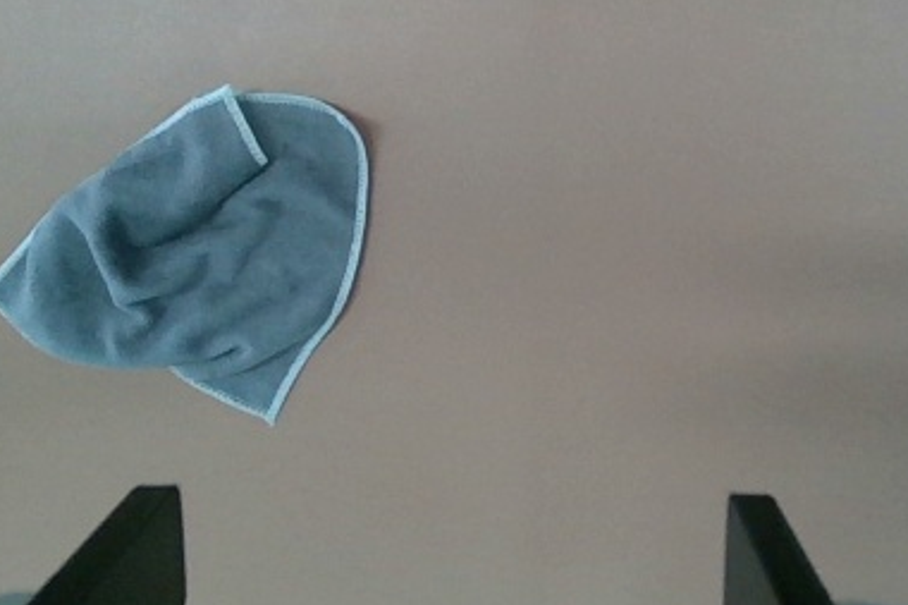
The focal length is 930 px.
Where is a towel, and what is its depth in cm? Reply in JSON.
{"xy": [201, 257], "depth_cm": 58.5}
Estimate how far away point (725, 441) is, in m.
0.59
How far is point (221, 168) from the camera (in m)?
0.57
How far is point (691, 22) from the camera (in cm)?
56.4
